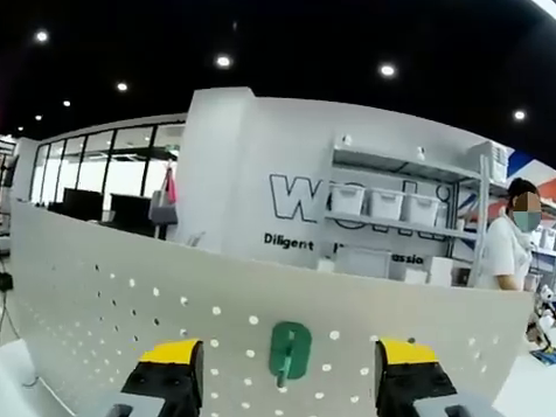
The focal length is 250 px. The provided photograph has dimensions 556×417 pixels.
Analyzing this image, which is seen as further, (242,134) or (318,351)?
(242,134)

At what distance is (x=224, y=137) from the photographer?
256.4cm

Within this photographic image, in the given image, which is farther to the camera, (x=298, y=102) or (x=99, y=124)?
(x=99, y=124)

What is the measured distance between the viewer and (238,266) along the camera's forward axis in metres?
0.150

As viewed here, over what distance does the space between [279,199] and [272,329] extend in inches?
98.49

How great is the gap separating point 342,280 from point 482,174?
7.894 feet

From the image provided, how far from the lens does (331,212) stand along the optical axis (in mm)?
2009

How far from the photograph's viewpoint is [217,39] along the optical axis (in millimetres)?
2270

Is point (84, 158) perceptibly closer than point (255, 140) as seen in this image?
No

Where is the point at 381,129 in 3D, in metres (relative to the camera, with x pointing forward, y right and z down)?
(2.517, 1.149, -0.916)

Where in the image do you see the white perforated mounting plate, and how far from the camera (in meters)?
(262, 395), 0.141 meters

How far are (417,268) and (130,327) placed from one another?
2666mm

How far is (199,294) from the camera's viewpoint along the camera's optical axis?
0.504ft

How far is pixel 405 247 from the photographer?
2326 mm

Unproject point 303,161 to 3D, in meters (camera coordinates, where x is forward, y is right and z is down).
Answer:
(2.629, 0.267, -0.506)

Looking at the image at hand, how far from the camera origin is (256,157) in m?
2.721

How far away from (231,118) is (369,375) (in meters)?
2.742

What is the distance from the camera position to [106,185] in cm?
368.7
